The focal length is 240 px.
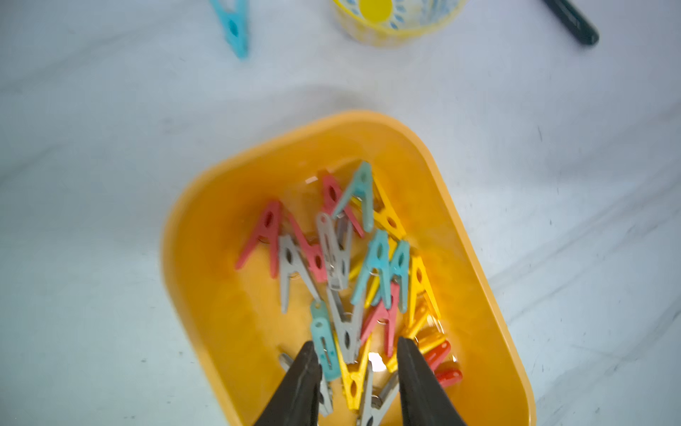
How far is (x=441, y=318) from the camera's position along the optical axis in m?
0.190

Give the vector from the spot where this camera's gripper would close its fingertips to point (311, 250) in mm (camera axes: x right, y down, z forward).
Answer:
(-27, -26, 74)

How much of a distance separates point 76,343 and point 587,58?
48.9 centimetres

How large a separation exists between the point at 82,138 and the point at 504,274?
0.348 m

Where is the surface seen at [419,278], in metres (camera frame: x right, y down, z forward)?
(0.055, 0.047, 0.187)

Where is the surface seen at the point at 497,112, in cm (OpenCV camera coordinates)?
(13.7, -8.8, 22.3)

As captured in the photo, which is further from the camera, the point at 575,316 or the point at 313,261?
the point at 575,316

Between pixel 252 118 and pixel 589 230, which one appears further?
pixel 589 230

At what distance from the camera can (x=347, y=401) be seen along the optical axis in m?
0.182

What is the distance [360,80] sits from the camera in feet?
0.662

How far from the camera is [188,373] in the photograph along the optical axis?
0.170 m

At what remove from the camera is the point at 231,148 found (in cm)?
18.3

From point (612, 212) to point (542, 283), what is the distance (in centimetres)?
10.6

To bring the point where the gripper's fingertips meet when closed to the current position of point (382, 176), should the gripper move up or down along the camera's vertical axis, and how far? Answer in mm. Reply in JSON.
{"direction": "up", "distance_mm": 77}

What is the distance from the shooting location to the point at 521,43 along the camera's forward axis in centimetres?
22.9

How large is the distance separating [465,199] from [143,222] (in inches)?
10.12

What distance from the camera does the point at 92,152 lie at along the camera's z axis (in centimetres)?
16.7

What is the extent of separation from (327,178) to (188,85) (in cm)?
12.4

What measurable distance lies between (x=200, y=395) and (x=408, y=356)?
0.571ft

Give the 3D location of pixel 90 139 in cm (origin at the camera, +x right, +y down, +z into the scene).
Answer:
(-18.1, -4.8, 16.7)

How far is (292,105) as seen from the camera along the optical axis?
0.192 meters

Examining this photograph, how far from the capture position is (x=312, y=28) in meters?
0.196

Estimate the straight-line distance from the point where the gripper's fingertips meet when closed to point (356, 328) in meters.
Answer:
0.080

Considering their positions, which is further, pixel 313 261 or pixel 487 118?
pixel 487 118

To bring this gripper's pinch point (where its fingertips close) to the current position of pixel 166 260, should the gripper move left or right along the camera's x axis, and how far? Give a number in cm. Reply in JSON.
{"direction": "left", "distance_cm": 9.0}
